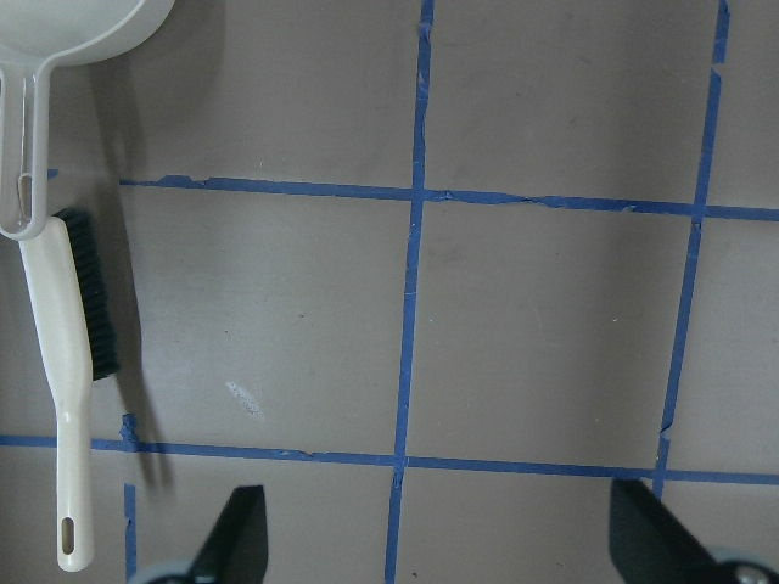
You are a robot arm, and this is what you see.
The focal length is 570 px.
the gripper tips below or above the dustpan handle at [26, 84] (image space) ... below
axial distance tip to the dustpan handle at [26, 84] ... 25.8 cm
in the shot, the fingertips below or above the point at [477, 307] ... below
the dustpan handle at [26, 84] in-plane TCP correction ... left 27.2 cm / up 17.7 cm
